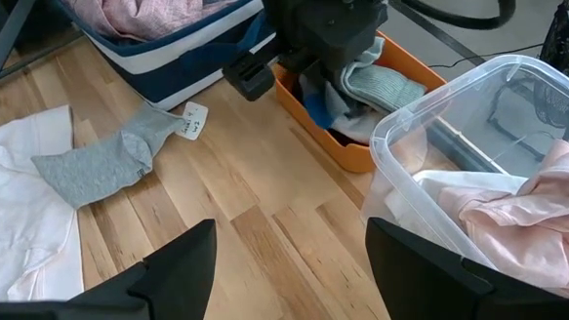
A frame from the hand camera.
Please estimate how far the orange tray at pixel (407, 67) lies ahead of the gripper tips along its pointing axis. 31.3cm
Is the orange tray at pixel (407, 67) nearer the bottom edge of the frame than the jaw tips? no
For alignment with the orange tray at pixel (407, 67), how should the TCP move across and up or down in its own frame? right: 16.1cm and up: 4.6cm
